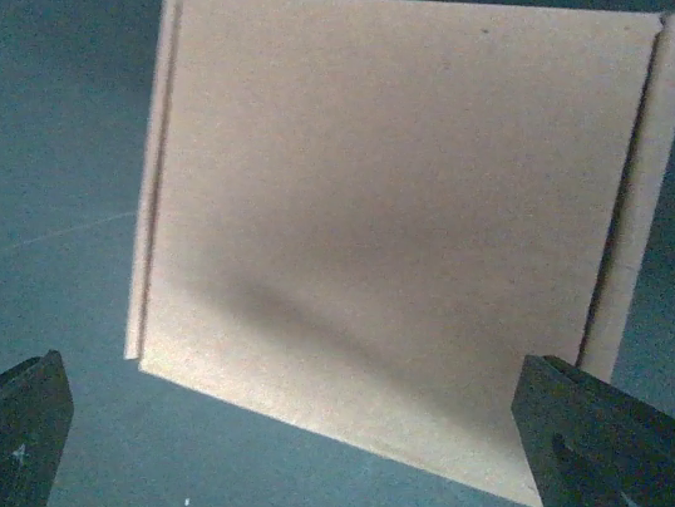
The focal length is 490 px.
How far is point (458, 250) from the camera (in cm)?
10.4
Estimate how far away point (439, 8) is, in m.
0.102
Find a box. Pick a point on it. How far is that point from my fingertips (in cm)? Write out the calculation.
Where the fingertips would meet: pixel (292, 380), depth: about 9.6 cm
Box: pixel (399, 195), depth: about 10.8 cm
Forward = object depth - fingertip depth = 10.8 - 9.6 = 1.2 cm
Right of the fingertips: about 2.4 cm
Down from the fingertips: about -3.6 cm
Total distance = sqrt(forward^2 + right^2 + down^2) = sqrt(1.2^2 + 2.4^2 + (-3.6)^2) = 4.5 cm
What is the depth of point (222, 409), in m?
0.198
